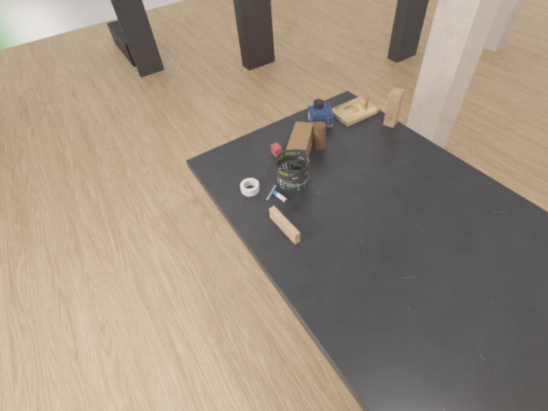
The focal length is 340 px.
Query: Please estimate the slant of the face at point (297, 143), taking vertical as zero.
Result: 90 degrees
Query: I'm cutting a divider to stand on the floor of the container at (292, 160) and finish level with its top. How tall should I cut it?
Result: 0.067 metres
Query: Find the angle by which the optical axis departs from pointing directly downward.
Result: 42 degrees
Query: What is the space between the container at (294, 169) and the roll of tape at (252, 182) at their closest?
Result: 0.051 metres
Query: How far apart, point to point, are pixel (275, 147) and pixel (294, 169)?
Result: 0.091 metres
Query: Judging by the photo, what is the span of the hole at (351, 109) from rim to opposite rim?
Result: 0.047 metres
